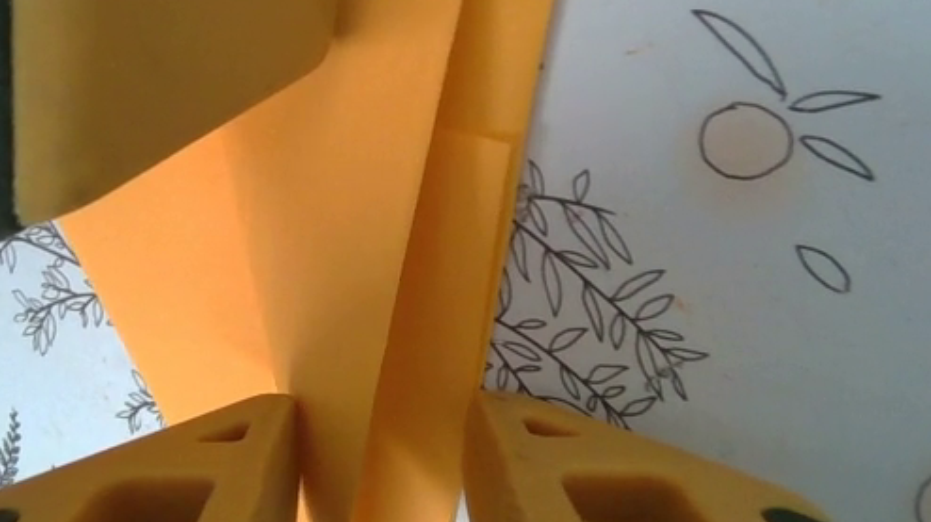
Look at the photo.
| vertical aim offset for the narrow folded paper at (400,198), gripper frame | up 2.9 cm |
